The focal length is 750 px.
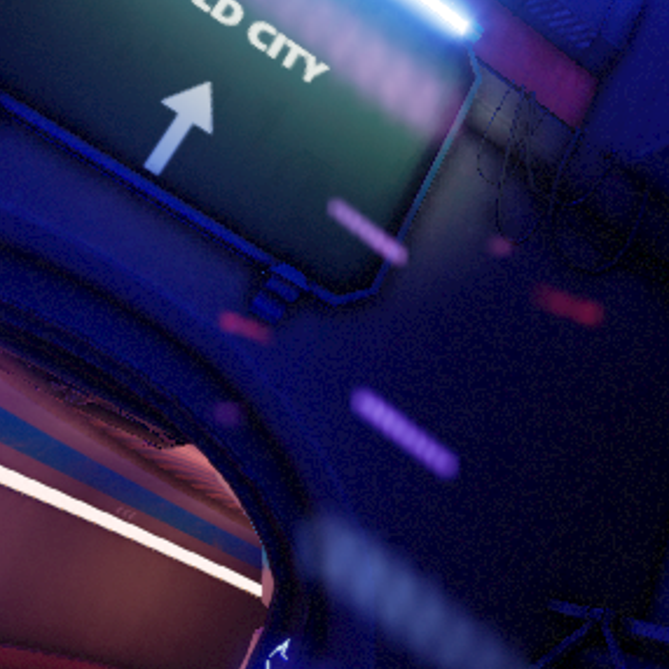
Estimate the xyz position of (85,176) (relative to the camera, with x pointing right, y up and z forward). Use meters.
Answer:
(-3.66, 2.37, 11.38)

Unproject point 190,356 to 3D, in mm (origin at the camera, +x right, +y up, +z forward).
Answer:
(-2593, -384, 14039)

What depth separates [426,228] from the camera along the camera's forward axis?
13.2 m

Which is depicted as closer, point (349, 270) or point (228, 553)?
point (349, 270)

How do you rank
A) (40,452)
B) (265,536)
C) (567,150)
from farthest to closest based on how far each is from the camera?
1. (40,452)
2. (265,536)
3. (567,150)

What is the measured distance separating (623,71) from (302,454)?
11.7m

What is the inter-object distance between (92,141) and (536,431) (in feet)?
28.7

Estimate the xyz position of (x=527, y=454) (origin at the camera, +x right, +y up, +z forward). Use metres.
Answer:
(3.47, -2.12, 13.14)

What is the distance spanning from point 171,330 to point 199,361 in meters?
1.00

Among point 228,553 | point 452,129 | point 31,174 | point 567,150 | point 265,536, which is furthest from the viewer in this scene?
point 228,553

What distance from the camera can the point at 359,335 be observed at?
12.4 m

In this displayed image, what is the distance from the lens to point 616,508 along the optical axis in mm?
13591

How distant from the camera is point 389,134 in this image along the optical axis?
41.1 feet

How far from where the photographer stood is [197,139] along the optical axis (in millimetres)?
11382

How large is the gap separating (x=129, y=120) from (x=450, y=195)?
5669mm

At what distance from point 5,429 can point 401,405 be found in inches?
924

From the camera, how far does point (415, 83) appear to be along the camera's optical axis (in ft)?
42.2

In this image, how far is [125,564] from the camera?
42609 millimetres

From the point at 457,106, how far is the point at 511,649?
30.7 feet

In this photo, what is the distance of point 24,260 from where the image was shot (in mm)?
13358

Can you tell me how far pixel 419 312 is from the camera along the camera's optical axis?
1289 cm

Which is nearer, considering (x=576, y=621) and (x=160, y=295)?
(x=160, y=295)

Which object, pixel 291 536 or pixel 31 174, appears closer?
pixel 31 174
